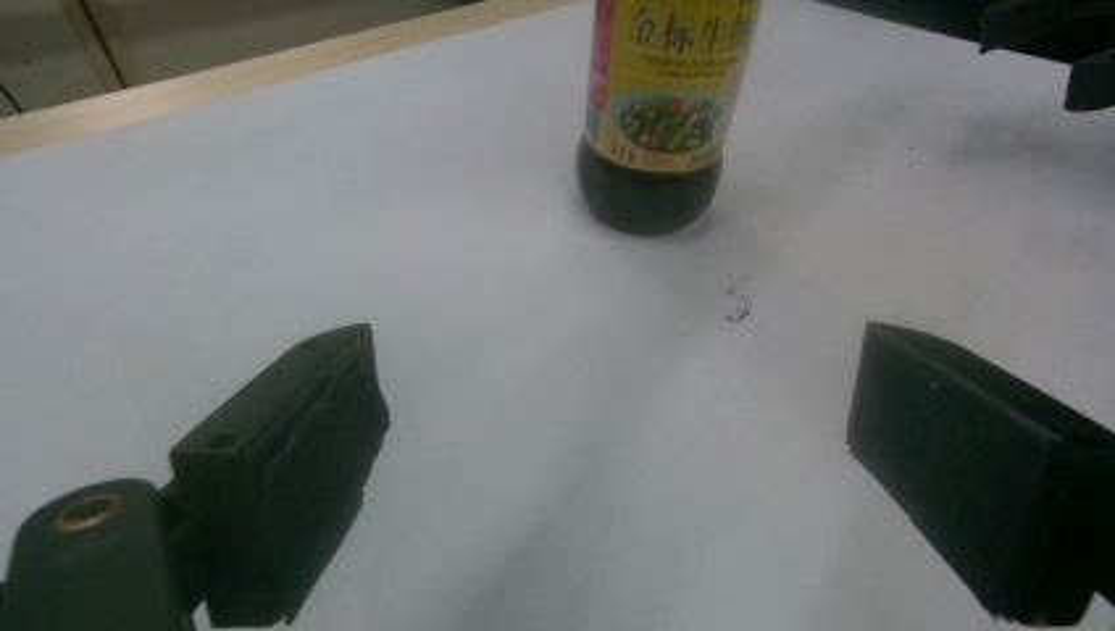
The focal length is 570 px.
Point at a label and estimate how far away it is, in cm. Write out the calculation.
Location: (671, 46)
Opposite edges: (589, 76), (736, 89)
Size in the image = √((736 - 589)² + (89 - 76)²) = 148 px
Actual size ≈ 5.6 cm
Distance from the camera = focal length × actual size / size in the image = 570 × 5.6 / 148 = 21.6 cm
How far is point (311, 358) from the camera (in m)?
0.080
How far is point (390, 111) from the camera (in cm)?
33.5
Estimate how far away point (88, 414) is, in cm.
18.1
